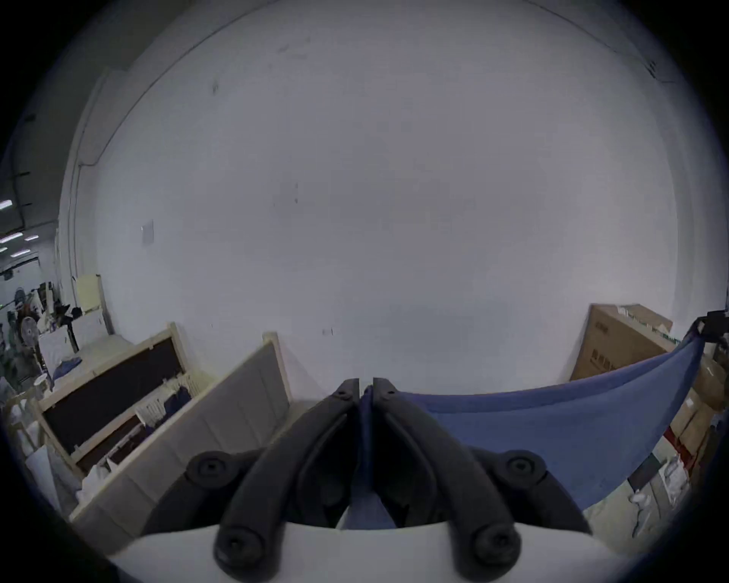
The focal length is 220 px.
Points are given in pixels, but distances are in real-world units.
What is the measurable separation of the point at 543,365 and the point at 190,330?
198.6cm

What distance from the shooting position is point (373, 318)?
823 mm

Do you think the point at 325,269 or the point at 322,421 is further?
the point at 325,269

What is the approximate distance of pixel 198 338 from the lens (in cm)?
109.4

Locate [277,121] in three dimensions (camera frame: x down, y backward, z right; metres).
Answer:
(-0.739, -0.692, -0.378)

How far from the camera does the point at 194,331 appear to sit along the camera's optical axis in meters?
1.093

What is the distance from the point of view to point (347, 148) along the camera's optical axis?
685mm

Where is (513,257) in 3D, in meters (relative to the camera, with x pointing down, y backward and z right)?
(-0.129, -0.667, 0.547)

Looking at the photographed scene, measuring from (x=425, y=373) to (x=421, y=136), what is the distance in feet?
3.021

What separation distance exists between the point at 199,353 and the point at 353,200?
1365 millimetres

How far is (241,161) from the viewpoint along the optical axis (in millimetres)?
766

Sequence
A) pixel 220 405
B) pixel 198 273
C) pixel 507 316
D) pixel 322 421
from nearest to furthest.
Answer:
pixel 322 421 < pixel 220 405 < pixel 507 316 < pixel 198 273

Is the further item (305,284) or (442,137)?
(305,284)

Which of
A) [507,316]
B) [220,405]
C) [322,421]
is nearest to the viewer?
[322,421]

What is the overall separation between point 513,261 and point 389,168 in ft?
1.842

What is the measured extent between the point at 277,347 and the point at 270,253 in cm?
43.6

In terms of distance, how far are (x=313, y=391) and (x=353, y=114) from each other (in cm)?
122.4

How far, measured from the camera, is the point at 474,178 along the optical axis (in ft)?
2.060

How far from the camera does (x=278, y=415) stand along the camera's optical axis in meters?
0.861

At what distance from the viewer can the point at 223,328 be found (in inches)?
39.66

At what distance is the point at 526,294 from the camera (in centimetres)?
68.5

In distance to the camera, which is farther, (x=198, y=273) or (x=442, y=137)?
(x=198, y=273)

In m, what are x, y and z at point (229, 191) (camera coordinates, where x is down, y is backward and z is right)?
(-0.472, -0.813, -0.634)
